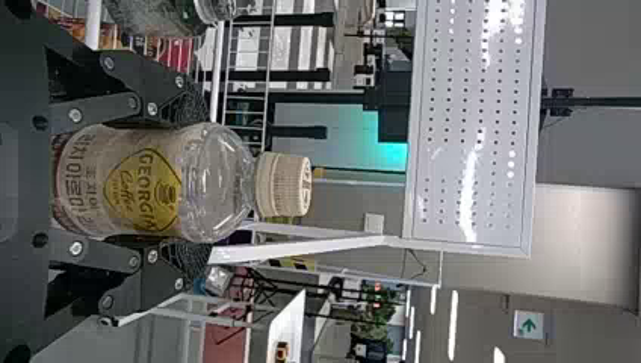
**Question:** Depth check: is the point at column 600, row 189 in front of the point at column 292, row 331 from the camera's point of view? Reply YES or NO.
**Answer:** NO

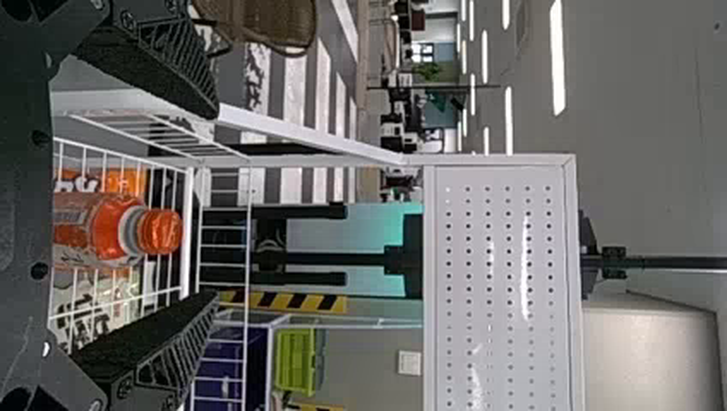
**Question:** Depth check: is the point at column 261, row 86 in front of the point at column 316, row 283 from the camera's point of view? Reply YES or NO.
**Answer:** NO

